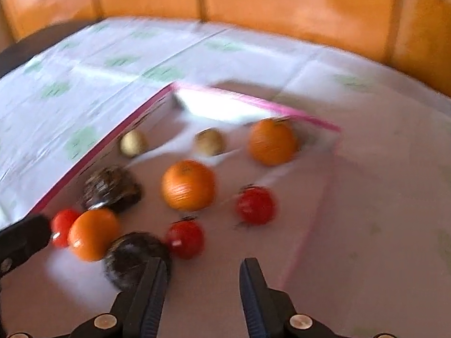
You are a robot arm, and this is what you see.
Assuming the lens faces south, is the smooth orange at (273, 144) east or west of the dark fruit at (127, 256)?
west
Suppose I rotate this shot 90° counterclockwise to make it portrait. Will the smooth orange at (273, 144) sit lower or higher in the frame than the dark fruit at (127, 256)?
higher
